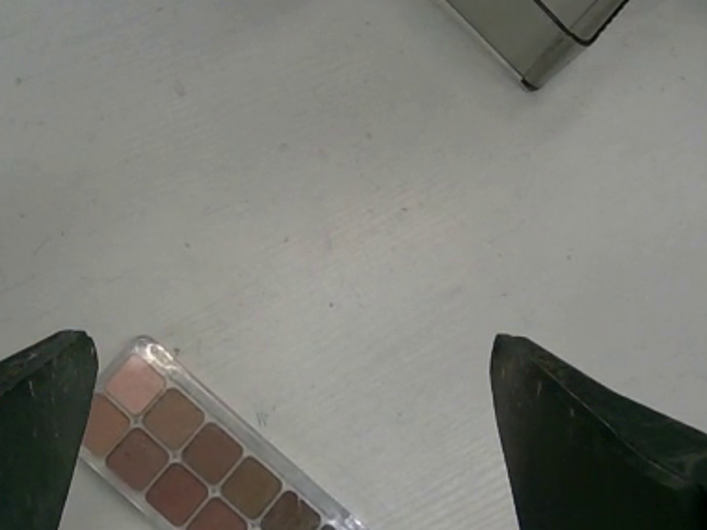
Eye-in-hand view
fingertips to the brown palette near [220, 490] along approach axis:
3 centimetres.
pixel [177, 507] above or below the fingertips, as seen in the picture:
Below.
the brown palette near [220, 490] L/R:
Left.
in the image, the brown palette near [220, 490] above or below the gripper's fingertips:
Below.
